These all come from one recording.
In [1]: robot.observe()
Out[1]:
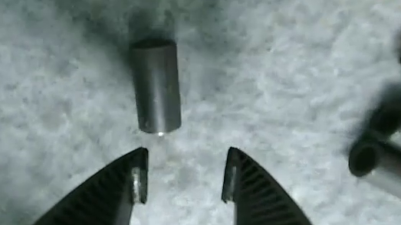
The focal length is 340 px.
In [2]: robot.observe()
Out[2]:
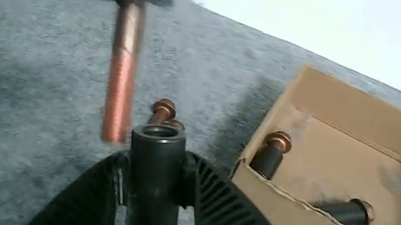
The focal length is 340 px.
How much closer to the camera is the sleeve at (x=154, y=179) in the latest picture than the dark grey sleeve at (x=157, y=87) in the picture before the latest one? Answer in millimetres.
23
